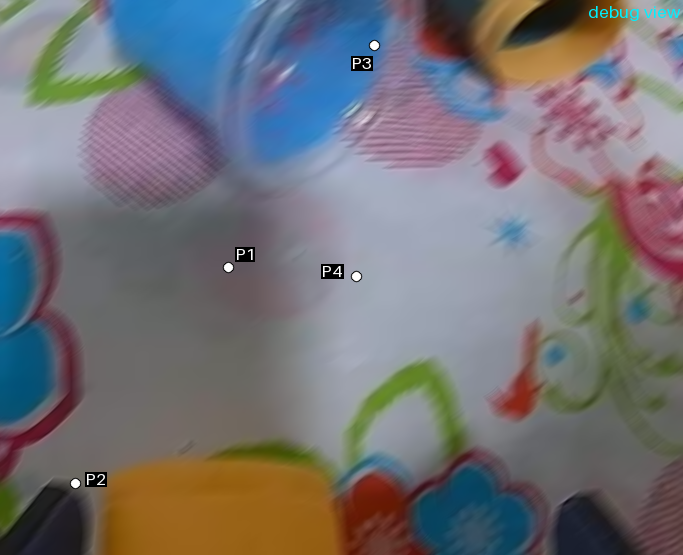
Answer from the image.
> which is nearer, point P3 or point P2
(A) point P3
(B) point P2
(B) point P2
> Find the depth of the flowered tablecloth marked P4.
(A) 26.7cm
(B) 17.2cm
(B) 17.2cm
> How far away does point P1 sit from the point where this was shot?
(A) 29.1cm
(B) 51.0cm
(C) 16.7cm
(C) 16.7cm
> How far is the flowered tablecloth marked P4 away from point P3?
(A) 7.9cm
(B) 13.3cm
(A) 7.9cm
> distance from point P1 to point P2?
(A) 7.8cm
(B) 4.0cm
(A) 7.8cm
